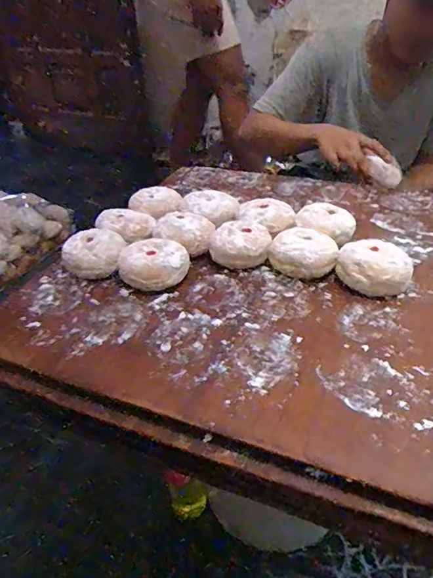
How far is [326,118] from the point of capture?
1.09 meters

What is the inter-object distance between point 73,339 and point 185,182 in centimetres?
44.2

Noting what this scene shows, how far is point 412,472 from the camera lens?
1.121 feet

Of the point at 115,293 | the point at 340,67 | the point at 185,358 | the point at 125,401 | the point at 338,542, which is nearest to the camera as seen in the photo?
the point at 125,401

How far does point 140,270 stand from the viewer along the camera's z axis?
20.36 inches

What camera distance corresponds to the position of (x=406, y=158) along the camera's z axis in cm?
108.0

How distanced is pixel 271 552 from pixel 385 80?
100.0 cm

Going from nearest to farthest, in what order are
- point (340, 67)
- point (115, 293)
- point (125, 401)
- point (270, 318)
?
point (125, 401) → point (270, 318) → point (115, 293) → point (340, 67)

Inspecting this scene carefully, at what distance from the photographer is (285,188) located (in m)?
0.78

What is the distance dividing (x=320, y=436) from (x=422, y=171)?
906mm

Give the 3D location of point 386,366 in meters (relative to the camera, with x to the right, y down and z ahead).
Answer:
(0.165, 0.075, 0.428)

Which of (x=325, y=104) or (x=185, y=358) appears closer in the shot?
(x=185, y=358)

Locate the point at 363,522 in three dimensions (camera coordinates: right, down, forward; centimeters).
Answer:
(25.8, 41.0, 77.8)

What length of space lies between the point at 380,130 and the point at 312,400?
869 mm

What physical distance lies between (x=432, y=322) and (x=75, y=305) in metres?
0.41

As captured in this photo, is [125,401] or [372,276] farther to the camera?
[372,276]

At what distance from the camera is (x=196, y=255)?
0.59 metres

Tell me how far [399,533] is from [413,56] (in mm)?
943

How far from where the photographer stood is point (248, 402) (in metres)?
0.40

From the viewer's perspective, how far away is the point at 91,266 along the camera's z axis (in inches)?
21.84

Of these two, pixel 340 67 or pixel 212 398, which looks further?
pixel 340 67

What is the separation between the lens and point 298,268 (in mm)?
533

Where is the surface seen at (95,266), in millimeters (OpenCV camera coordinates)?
(-152, -28, 556)
